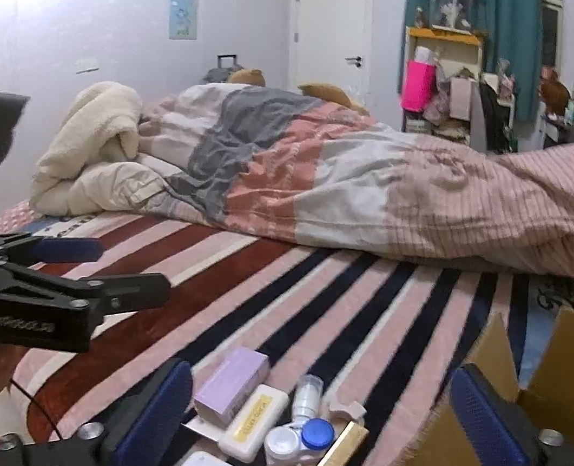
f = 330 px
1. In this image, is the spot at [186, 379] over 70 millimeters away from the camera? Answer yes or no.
yes
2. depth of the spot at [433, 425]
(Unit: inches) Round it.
The camera sees the spot at [433, 425] at a depth of 5 inches.
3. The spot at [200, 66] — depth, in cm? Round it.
In this image, the depth of the spot at [200, 66] is roughly 251 centimeters.
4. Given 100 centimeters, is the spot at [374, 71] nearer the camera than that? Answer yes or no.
no
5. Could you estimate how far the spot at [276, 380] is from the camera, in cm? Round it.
The spot at [276, 380] sits 33 centimeters from the camera.
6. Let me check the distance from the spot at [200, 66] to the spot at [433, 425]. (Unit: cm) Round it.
The actual distance between the spot at [200, 66] and the spot at [433, 425] is close to 294 centimeters.
